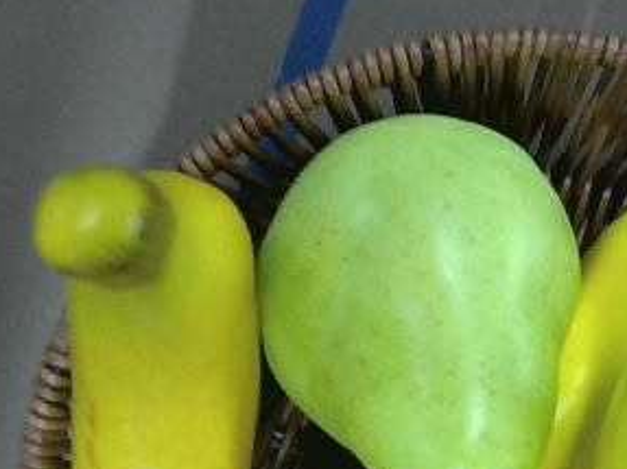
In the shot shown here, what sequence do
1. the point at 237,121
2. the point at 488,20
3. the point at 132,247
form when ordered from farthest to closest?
the point at 488,20 > the point at 237,121 > the point at 132,247

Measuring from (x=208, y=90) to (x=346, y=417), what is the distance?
0.333ft

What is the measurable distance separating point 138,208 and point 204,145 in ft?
0.24

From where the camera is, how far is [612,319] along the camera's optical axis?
21.8 cm

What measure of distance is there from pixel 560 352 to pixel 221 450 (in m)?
0.07

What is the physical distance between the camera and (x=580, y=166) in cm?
25.5

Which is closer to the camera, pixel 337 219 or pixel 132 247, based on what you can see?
pixel 132 247

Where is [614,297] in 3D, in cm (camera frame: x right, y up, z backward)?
(6.8, -1.4, -22.0)

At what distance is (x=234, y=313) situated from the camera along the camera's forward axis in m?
0.20

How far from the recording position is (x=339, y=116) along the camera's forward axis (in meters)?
0.23

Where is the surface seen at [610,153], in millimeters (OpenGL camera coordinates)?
(75, 21, -249)

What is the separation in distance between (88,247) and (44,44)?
128mm

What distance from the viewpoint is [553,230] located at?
211 mm

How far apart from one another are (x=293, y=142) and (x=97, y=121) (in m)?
0.06

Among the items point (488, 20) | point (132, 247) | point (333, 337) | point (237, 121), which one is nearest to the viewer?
point (132, 247)

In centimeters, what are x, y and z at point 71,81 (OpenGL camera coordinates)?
(-5.9, 3.8, -26.4)

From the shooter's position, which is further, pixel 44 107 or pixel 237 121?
pixel 44 107

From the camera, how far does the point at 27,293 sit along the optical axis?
27.5 centimetres

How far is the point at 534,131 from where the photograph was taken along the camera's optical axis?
24.6cm

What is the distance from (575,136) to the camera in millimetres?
245

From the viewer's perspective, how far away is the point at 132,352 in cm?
18.8

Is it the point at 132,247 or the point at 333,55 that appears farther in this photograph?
the point at 333,55

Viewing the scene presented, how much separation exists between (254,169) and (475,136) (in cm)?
5.4
